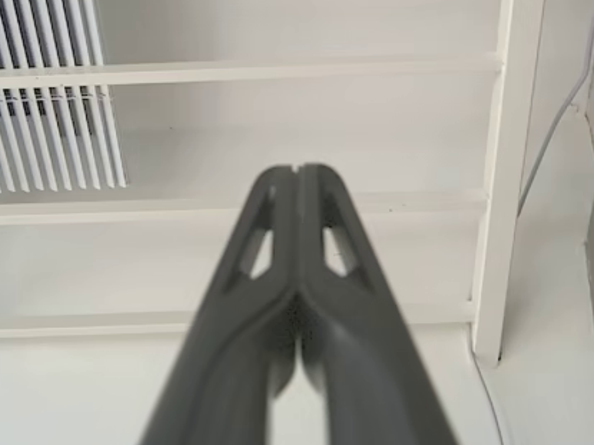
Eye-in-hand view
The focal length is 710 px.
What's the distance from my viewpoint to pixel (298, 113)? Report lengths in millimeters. approximately 1089 mm
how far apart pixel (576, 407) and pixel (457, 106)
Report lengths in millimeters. approximately 460 mm
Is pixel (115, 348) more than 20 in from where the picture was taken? yes
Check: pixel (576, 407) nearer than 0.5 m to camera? no
